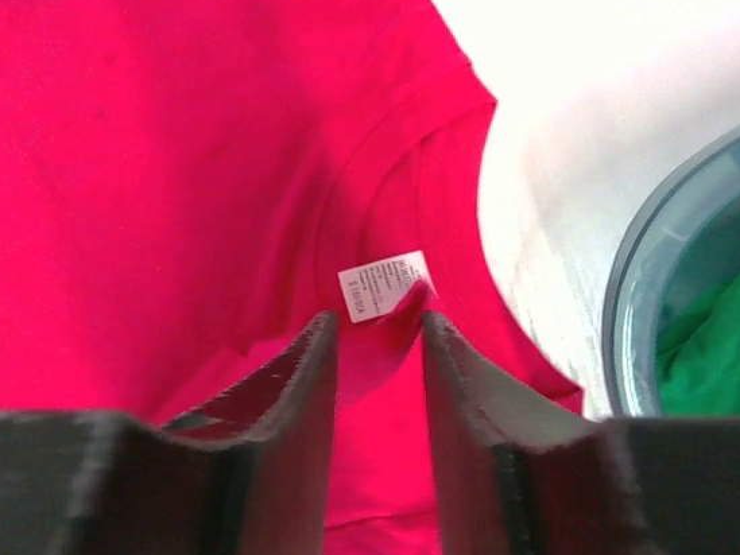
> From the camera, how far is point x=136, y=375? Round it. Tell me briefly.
The z-distance from the camera to point x=136, y=375 is 27 cm.
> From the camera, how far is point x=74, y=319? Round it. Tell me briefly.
The z-distance from the camera to point x=74, y=319 is 27 cm.
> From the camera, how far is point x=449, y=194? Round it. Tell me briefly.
The z-distance from the camera to point x=449, y=194 is 25 cm.
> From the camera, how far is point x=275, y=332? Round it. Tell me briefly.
The z-distance from the camera to point x=275, y=332 is 26 cm.
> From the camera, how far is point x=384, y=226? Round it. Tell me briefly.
The z-distance from the camera to point x=384, y=226 is 25 cm.
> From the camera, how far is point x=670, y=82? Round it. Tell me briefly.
The z-distance from the camera to point x=670, y=82 is 24 cm.
